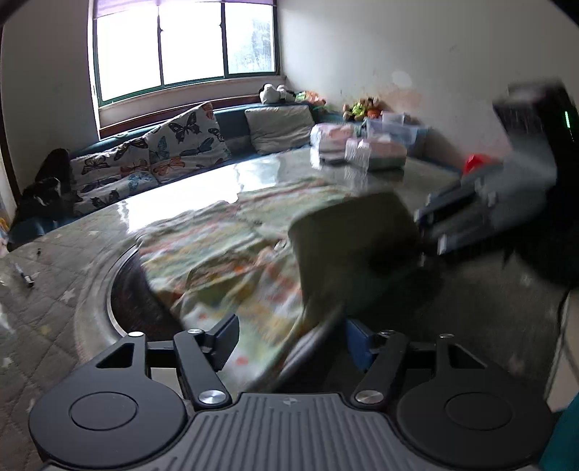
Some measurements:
Q: please estimate depth for the spot at pixel (472,151)
Give it in inches.
A: ~55.1 inches.
Q: Estimate how far from the lens the spot at pixel (301,440) is. Give it in inches.
A: ~1.8 inches.
Q: Tell me: the spot at pixel (277,261) or the spot at pixel (403,181), which is nearer the camera?
A: The spot at pixel (277,261).
Q: Quick one: the spot at pixel (147,195) or the spot at pixel (472,250), which is farther out from the camera?
A: The spot at pixel (147,195).
Q: how far away is the spot at pixel (466,298) from the camera in this shot
Give it in inches.
A: ~9.1 inches.
